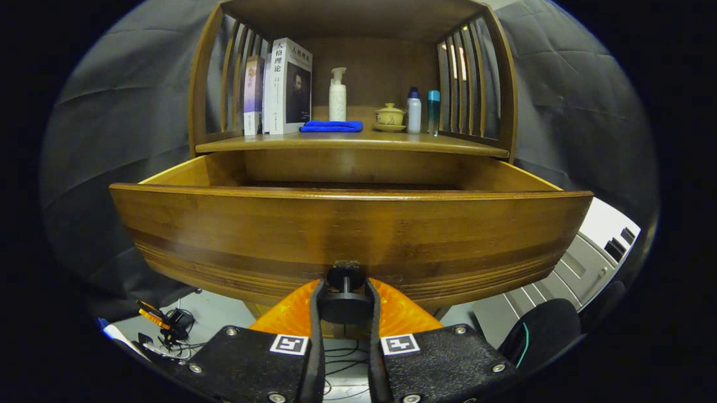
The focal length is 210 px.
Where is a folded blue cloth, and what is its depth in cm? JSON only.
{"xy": [331, 126], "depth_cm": 46.8}
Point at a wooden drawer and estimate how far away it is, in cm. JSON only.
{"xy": [348, 233], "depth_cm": 13.4}
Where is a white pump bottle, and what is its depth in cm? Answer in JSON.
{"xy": [338, 94], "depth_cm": 47.4}
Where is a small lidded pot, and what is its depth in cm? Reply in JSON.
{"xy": [389, 116], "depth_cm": 47.3}
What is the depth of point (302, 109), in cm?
49.1
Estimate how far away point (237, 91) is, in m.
0.39
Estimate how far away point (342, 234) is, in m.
0.13
